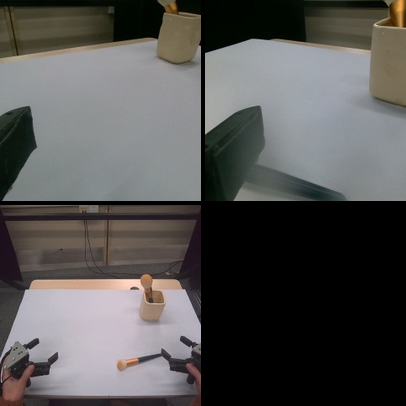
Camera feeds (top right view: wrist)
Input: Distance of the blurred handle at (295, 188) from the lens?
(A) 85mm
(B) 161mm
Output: B
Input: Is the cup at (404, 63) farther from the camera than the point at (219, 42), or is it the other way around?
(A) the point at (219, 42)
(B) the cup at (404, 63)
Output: A
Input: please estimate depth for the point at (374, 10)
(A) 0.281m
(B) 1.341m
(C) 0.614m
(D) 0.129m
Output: B
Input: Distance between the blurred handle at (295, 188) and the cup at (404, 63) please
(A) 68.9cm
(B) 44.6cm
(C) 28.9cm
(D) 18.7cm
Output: D
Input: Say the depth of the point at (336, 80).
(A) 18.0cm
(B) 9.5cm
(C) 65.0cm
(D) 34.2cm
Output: D
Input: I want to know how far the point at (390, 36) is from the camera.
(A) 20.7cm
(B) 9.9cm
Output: A
